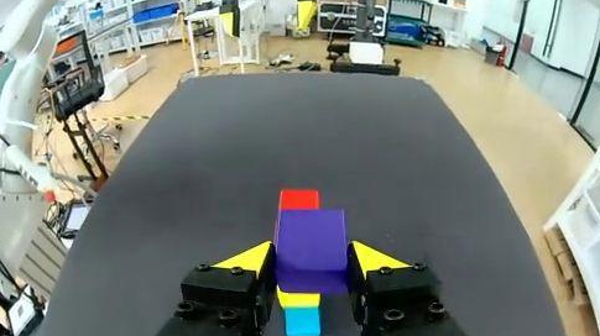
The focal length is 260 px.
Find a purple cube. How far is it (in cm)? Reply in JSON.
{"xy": [311, 245], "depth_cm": 10.0}
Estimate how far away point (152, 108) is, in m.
2.00
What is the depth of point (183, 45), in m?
3.38
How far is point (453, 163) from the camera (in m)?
0.41
